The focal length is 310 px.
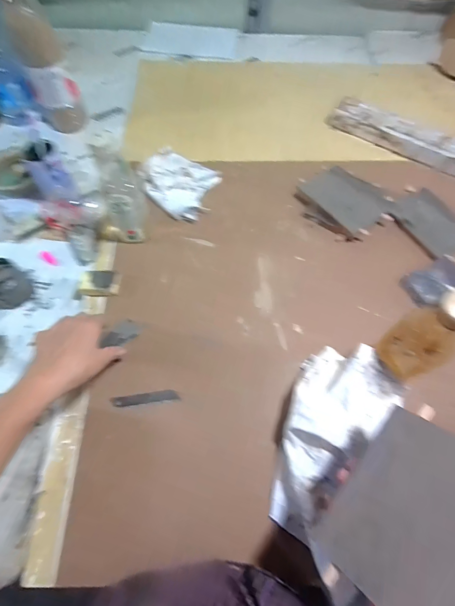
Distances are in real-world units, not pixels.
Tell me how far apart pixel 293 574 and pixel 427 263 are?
0.53 meters

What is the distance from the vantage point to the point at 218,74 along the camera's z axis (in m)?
0.96

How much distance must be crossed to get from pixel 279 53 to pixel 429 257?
89.7 cm

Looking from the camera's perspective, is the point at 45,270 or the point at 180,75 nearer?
the point at 45,270

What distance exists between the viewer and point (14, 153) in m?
0.72

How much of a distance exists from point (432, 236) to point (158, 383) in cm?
57.5

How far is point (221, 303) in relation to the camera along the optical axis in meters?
0.58

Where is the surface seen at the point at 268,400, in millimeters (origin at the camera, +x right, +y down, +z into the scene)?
(74, 176, 566)

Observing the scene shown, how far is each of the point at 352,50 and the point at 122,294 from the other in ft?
3.68

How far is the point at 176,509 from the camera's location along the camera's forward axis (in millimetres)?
495

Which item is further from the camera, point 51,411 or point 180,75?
point 180,75

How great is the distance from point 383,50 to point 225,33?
515 millimetres

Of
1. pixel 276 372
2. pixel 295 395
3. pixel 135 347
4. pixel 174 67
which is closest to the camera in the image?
pixel 295 395

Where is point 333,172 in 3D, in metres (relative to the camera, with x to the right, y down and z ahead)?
(0.211, -0.263, 0.630)

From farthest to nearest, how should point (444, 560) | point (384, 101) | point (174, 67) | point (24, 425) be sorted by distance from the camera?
1. point (384, 101)
2. point (174, 67)
3. point (24, 425)
4. point (444, 560)

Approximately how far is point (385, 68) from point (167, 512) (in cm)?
133.4

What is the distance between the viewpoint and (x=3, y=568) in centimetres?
35.5

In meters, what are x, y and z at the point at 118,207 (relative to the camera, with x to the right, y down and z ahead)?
(-0.180, -0.158, 0.519)

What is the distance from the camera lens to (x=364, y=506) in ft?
0.94

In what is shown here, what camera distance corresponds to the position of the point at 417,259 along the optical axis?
57.6cm

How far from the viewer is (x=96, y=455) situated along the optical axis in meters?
0.45

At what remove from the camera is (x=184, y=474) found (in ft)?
1.69

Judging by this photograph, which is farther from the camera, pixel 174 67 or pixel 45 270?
pixel 174 67
